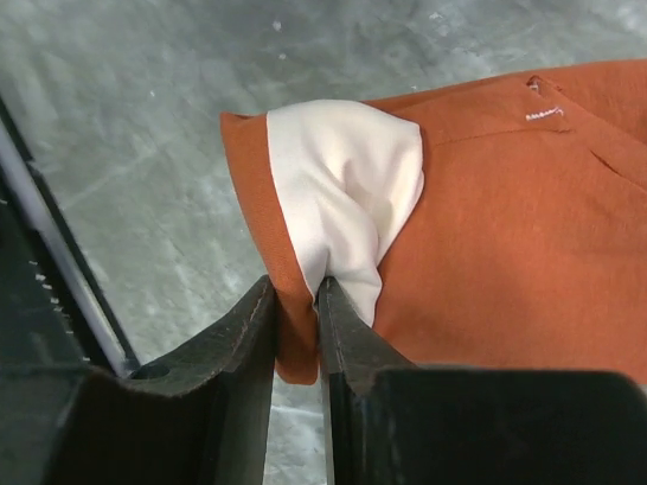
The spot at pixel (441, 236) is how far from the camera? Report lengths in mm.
Around 143 millimetres.

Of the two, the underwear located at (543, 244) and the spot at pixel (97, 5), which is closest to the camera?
The underwear located at (543, 244).

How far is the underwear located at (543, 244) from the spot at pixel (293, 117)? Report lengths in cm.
Around 8.1 centimetres.

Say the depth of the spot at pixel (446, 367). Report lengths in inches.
Around 5.7 inches.

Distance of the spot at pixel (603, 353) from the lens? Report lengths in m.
Around 0.134 metres.

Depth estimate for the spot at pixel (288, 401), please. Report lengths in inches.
Around 6.8 inches.

